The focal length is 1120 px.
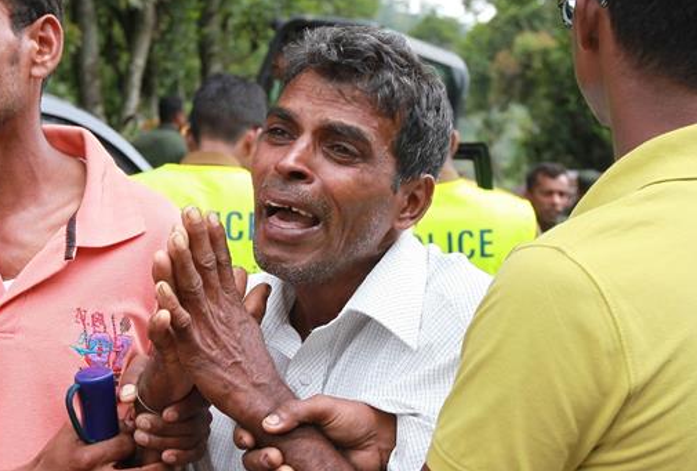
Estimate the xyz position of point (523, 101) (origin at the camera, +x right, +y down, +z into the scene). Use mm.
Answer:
(4161, -3178, 26791)

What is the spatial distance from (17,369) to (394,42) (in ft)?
2.77

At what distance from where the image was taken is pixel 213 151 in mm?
4739

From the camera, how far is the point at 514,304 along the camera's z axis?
125 centimetres

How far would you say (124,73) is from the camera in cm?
1821

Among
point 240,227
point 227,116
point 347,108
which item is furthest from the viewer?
point 227,116

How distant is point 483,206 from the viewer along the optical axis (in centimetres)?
435

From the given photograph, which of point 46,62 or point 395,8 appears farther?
point 395,8

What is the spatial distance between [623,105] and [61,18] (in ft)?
4.09

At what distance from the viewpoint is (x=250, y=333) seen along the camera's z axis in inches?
63.7

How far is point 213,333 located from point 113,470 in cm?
31

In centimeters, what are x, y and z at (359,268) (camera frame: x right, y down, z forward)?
(2, 6, 192)

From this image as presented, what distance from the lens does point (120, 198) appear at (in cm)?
207

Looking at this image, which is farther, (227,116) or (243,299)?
(227,116)

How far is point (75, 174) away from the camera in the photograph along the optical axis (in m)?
2.18

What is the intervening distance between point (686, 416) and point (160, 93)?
1812cm

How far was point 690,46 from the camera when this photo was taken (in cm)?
133

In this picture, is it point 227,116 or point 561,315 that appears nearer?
point 561,315

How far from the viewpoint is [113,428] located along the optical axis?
1737 mm

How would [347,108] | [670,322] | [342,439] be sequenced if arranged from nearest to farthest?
[670,322], [342,439], [347,108]

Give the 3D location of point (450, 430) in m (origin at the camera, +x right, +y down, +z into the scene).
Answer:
(0.12, 0.22, 1.28)

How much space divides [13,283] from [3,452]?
11.1 inches

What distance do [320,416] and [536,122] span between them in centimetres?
2215
